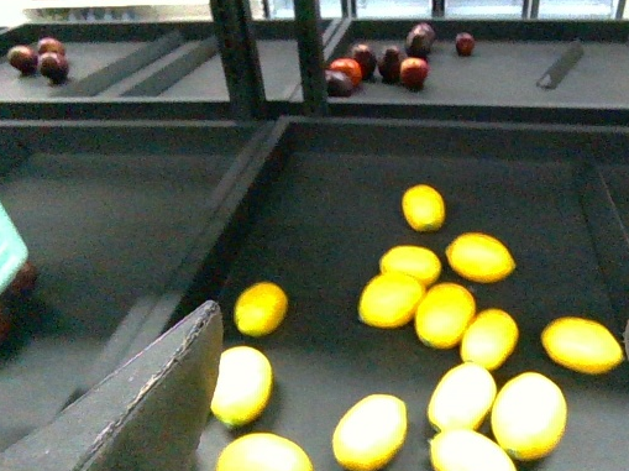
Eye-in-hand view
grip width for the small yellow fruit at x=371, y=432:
5.9 cm.
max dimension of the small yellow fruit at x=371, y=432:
8.3 cm.
